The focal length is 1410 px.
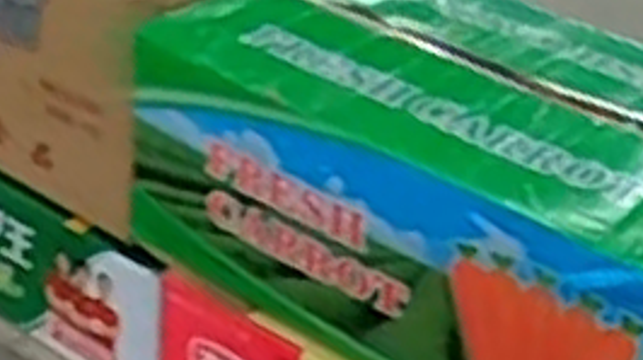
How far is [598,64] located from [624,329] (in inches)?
9.72

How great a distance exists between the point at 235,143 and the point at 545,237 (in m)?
0.234

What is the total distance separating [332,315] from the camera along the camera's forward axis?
91.0 cm

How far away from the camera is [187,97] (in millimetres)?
909

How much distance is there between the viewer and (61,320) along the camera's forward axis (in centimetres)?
110.6

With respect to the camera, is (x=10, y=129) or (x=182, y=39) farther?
(x=10, y=129)

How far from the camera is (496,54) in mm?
950

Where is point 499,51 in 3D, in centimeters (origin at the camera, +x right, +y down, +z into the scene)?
(12.0, -8.7, 95.1)

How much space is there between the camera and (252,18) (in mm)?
950

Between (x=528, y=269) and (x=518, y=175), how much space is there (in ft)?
0.181

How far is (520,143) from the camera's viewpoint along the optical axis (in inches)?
32.77

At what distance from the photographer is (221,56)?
35.46 inches

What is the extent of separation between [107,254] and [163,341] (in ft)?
0.255

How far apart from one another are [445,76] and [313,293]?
6.55 inches

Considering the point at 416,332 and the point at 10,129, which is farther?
the point at 10,129

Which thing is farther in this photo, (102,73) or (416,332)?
(102,73)

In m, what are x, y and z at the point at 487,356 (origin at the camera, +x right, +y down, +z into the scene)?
(0.098, 0.104, 0.831)

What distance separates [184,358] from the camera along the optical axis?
1013mm

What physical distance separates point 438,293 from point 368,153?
3.70 inches

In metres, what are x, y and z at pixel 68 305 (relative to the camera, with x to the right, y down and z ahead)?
(-0.196, 0.097, 1.096)

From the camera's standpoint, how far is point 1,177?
110.2 centimetres
